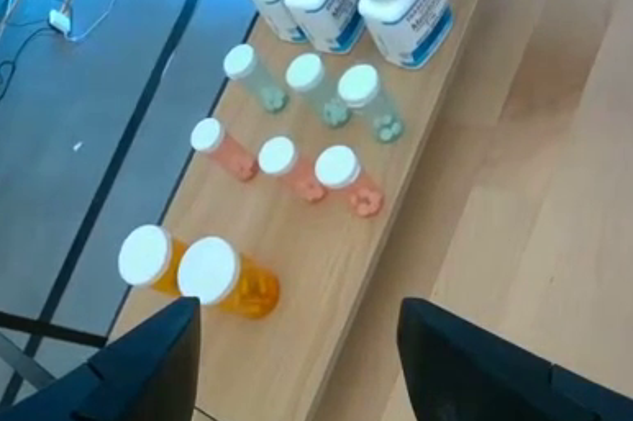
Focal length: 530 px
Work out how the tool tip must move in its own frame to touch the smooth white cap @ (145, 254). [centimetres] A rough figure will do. Left by 9cm; down by 8cm; forward by 25cm.
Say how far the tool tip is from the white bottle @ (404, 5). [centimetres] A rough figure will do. 30cm.
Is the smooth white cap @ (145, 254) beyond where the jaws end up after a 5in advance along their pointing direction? Yes.
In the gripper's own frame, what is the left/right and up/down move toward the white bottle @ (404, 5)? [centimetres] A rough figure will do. Right by 9cm; up by 8cm.
